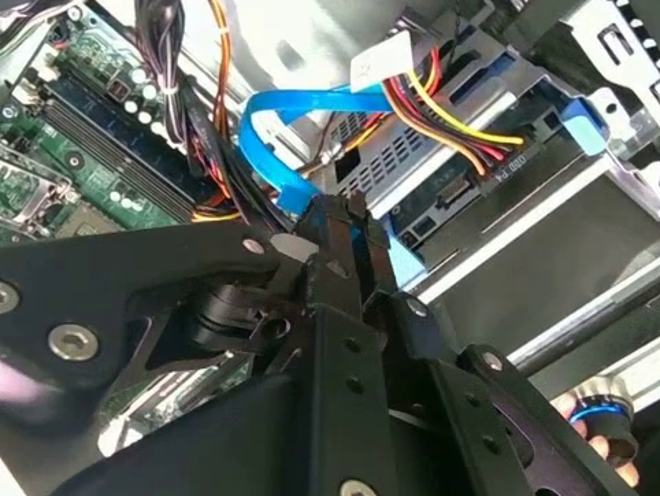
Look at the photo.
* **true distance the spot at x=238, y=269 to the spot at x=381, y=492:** 51 millimeters
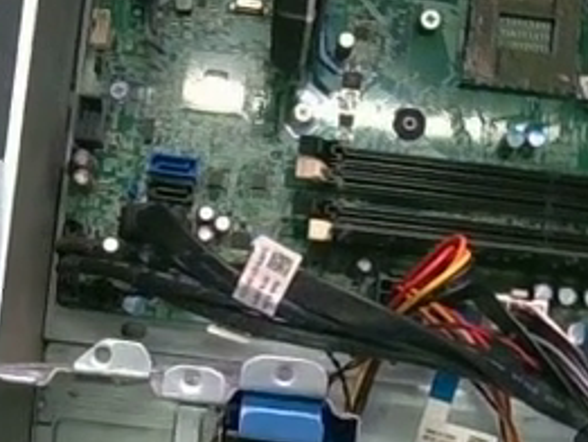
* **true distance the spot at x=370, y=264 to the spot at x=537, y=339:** 68 millimeters
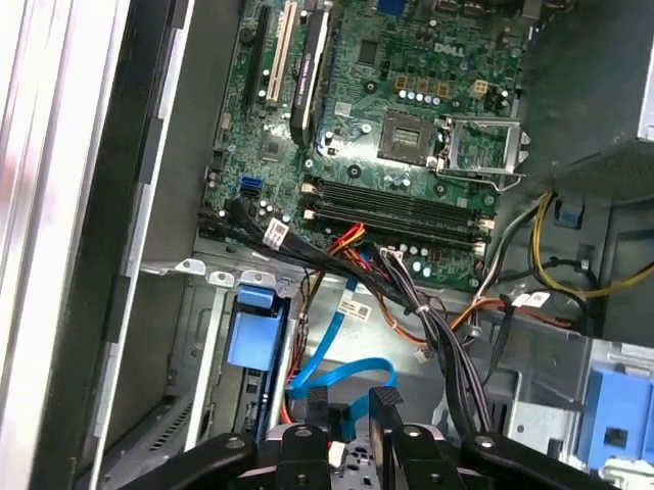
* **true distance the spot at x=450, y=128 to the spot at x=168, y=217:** 239 millimeters
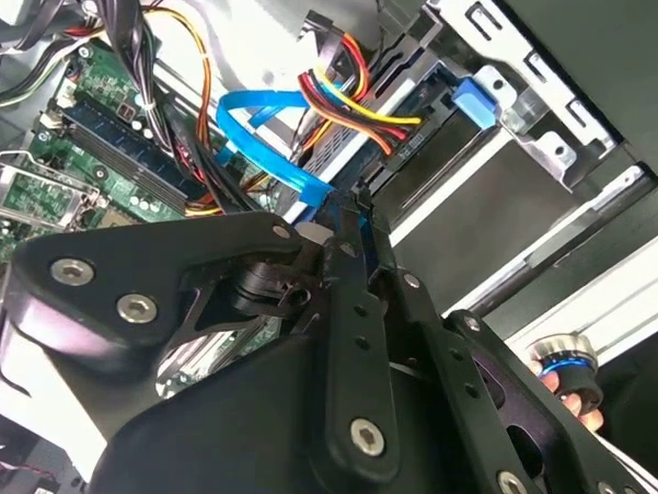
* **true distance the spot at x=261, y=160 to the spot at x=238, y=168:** 149 millimeters
